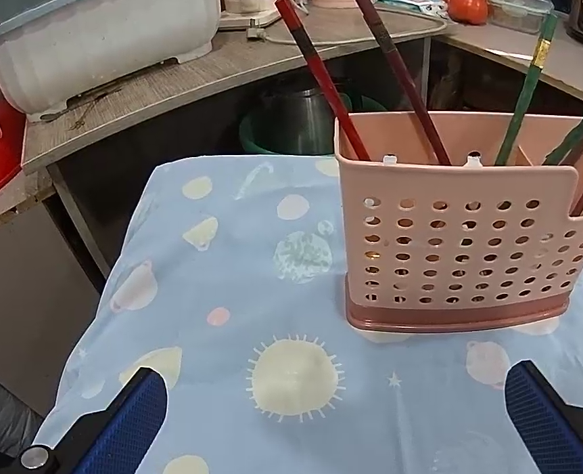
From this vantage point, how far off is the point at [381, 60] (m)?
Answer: About 0.878 m
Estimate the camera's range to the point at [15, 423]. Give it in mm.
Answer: About 703 mm
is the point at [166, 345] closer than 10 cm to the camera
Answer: No
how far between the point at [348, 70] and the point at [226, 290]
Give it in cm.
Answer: About 79.2 cm
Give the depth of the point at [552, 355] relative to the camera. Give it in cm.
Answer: About 25.5 cm
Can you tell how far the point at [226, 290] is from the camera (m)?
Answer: About 0.344 m
